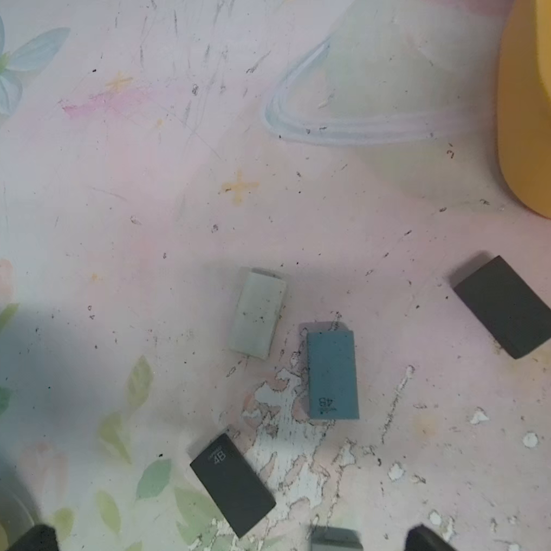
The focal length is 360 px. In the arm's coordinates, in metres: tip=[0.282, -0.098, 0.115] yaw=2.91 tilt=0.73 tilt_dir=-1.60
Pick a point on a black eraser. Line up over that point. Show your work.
Black eraser: at (508, 313)
Going straight down, the gripper lands at: (271, 463)
Error right in the picture ≈ 0.120 m
Error up in the picture ≈ 0.069 m
Picture right, in the arm's axes = (cos(yaw), sin(yaw)) = (cos(2.91), sin(2.91)) = (-0.973, 0.230)
Picture up, in the arm's axes = (-sin(yaw), cos(yaw)) = (-0.230, -0.973)
Move = error right · picture right + error up · picture up = 0.120 · (-0.973, 0.230) + 0.069 · (-0.230, -0.973) = (-0.133, -0.040) m
Target = tip + move = (0.282, -0.098) + (-0.133, -0.040) = (0.149, -0.138) m
Distance to move = √((-0.133)² + (-0.040)²) = 0.139 m
Lined up before the move (within 0.02 m)? 0.139 ≥ 0.02, so no
